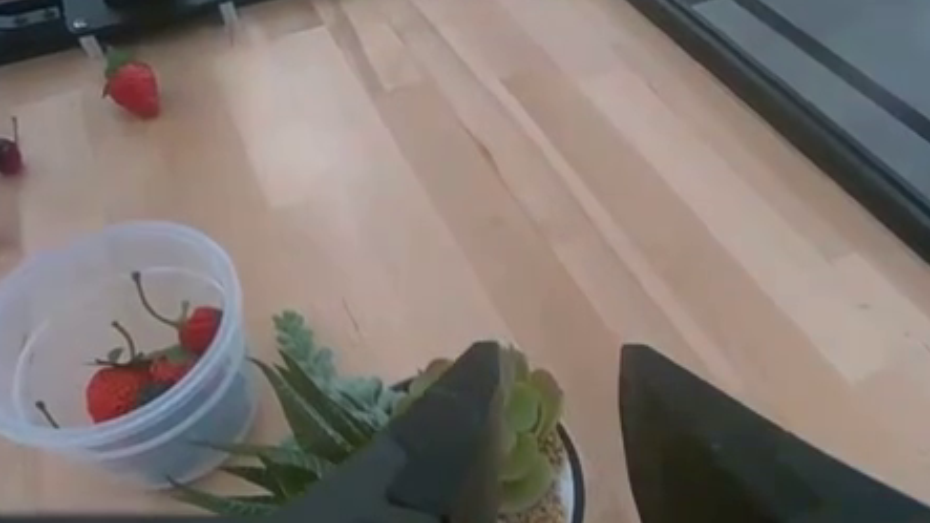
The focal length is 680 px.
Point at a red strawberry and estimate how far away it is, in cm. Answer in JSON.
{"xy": [116, 385], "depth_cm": 31.7}
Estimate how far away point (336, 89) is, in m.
0.502
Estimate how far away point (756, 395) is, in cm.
34.5
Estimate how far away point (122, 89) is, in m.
0.467
